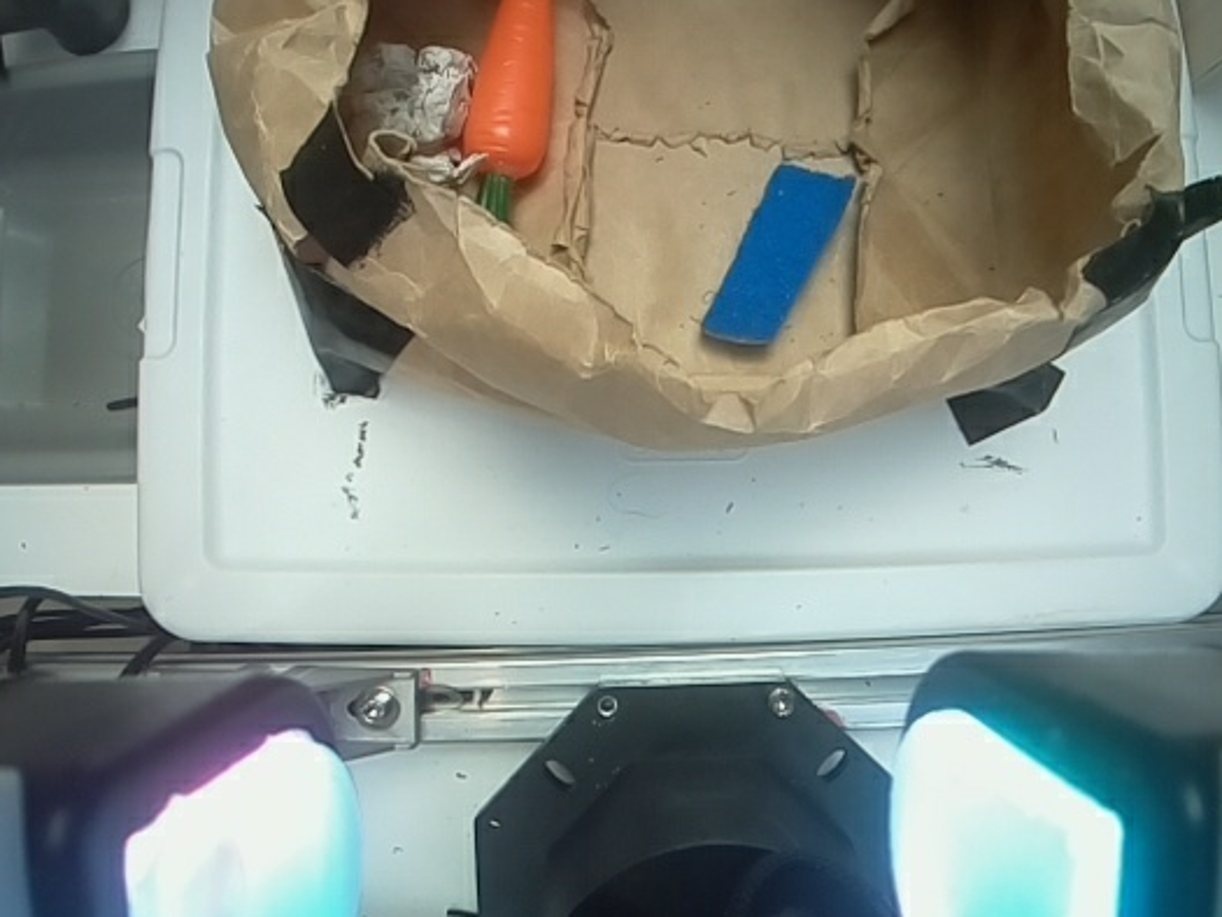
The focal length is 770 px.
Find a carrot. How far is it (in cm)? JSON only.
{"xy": [510, 54], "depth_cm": 27.1}
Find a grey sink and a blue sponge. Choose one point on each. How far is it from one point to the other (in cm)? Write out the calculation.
Grey sink: pixel (5, 282), depth ≈ 36.0 cm
Blue sponge: pixel (780, 254), depth ≈ 27.4 cm
Gap in the image plane ≈ 35.8 cm
Depth gap = 36.0 − 27.4 = 8.6 cm
Total distance = √(gap in the image plane² + depth gap²) = √(35.8² + 8.6²) = 36.8 cm
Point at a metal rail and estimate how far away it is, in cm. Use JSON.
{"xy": [583, 690], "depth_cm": 28.0}
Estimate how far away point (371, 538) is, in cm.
28.7
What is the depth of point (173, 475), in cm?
28.8
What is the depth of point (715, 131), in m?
0.29
